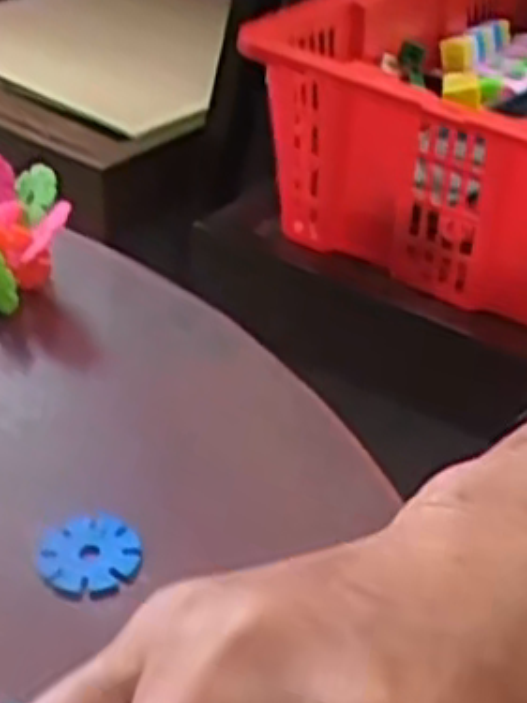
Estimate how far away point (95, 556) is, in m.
0.372
